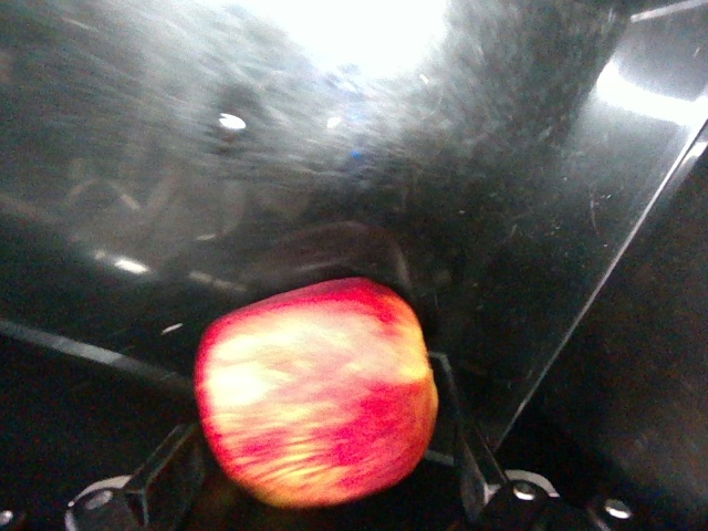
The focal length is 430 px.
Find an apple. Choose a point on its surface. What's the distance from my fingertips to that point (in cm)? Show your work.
Where the fingertips would meet: pixel (330, 432), depth ~ 16.4 cm
Apple: pixel (315, 389), depth ~ 12.0 cm
Ahead = object depth - fingertip depth = 12.0 - 16.4 = -4.4 cm
Right of the fingertips ~ -0.1 cm
Down from the fingertips ~ -2.9 cm
Total distance = sqrt(ahead**2 + right**2 + down**2) = sqrt((-4.4)**2 + (-0.1)**2 + (-2.9)**2) = 5.3 cm
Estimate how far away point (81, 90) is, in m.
0.145
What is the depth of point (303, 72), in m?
0.140
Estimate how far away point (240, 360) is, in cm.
12.3
